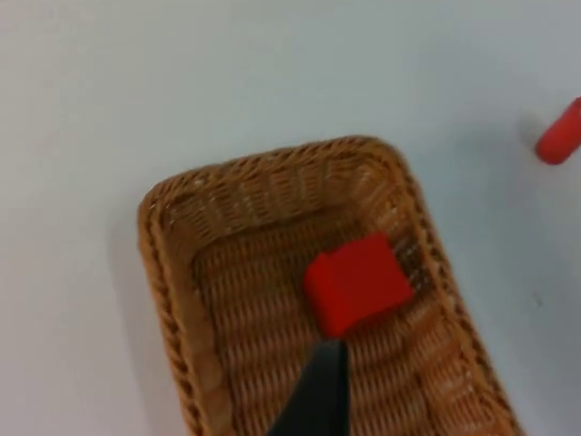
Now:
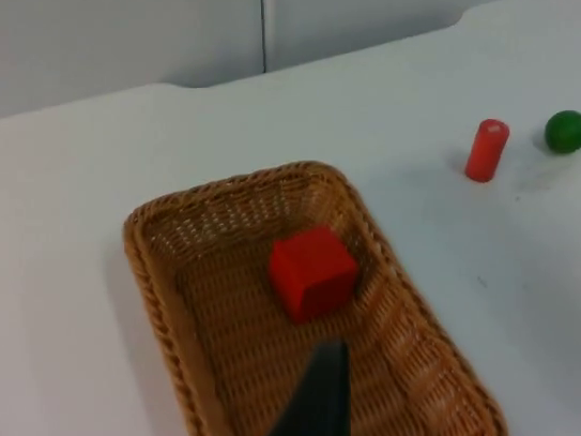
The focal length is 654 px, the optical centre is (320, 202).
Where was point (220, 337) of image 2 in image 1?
[242, 348]
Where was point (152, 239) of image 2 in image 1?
[171, 223]
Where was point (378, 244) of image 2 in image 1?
[436, 263]
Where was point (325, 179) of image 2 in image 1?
[382, 162]
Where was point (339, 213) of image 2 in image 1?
[392, 207]
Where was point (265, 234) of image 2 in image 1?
[301, 214]
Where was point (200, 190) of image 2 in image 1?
[235, 165]
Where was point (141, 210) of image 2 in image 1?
[161, 188]
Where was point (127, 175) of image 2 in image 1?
[139, 106]
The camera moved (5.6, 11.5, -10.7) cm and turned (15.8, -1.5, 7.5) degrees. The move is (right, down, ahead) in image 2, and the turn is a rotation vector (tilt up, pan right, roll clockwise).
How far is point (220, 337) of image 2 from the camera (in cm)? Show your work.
Match in image 1: (242, 348)
Lens distortion: small
Without the rotation = (242, 348) rotated by (-15.8, 1.5, -7.5) degrees = (286, 563)
Disparity in y = 563 − 337 = 226 px
Pixels from centre = 563 − 202 = 361 px
Depth = (focal length × move down − pixels from centre × move ahead) / disparity = (654 × 11.5 − 361 × (-10.7)) / 226 = (7521 − (-3862.7)) / 226 = 11383.7 / 226 = 50.4 cm
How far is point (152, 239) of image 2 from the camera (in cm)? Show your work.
Match in image 1: (171, 223)
Lens distortion: small
Without the rotation = (171, 223) rotated by (-15.8, 1.5, -7.5) degrees = (198, 428)
Disparity in y = 428 − 239 = 189 px
Pixels from centre = 428 − 202 = 226 px
Depth = (focal length × move down − pixels from centre × move ahead) / disparity = (654 × 11.5 − 226 × (-10.7)) / 189 = (7521 − (-2418.2)) / 189 = 9939.2 / 189 = 52.6 cm
